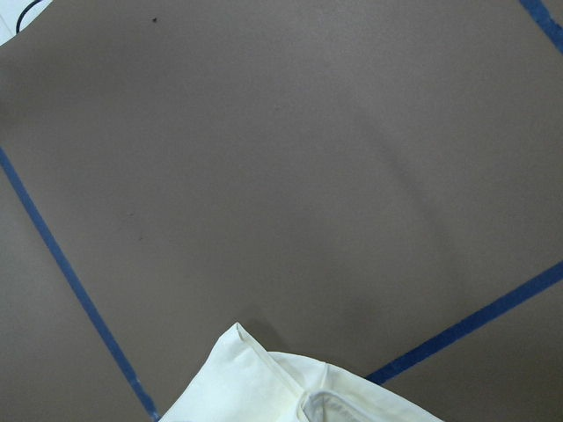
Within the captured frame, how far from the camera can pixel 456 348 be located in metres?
0.276

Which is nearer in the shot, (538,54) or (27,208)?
(538,54)

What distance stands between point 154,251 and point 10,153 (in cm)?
16.4

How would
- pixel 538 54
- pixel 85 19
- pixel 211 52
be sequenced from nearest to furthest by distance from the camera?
1. pixel 538 54
2. pixel 211 52
3. pixel 85 19

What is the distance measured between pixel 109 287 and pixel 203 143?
144 millimetres

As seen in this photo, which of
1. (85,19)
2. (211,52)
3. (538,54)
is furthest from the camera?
(85,19)

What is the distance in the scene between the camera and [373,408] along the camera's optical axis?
0.285m

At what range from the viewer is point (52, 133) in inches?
13.76

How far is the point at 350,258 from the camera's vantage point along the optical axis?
11.52 inches

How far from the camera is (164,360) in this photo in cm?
32.7

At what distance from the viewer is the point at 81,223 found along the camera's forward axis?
1.127 feet

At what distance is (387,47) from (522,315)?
203 millimetres

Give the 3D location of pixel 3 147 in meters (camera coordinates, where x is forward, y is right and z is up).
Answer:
(0.361, -0.248, 0.056)

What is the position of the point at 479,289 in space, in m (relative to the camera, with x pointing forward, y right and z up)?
(0.272, 0.132, -0.054)

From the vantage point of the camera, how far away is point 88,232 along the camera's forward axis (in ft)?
1.123

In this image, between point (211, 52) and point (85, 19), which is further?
point (85, 19)

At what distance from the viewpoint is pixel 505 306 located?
0.882ft

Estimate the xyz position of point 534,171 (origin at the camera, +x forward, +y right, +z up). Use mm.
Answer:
(264, 164, 25)

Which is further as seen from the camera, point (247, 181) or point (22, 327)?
point (22, 327)

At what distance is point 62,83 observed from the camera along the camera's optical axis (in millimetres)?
347

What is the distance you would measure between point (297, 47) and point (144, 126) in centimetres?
13.7

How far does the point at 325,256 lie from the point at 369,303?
0.046 metres

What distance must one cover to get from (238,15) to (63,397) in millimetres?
349
